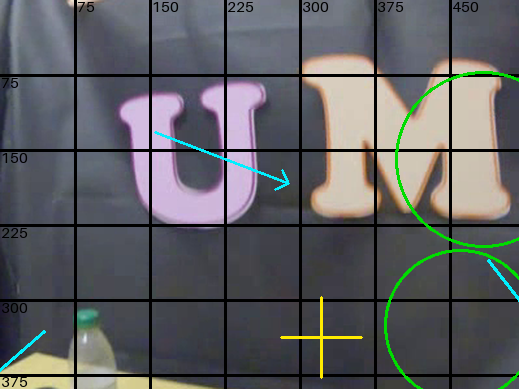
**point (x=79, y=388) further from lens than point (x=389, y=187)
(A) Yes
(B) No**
B

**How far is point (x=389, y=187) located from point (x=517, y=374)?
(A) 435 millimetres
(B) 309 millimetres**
A

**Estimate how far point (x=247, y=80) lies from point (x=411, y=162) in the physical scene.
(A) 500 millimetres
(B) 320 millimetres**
B

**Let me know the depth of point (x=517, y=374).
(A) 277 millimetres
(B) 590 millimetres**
B

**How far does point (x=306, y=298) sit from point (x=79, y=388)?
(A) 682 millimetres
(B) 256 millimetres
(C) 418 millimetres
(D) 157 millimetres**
C

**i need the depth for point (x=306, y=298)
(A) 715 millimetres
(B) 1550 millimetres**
A

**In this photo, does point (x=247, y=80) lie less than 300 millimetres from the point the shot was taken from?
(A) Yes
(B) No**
B

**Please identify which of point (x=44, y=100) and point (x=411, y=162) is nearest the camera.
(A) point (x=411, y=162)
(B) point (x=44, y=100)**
A

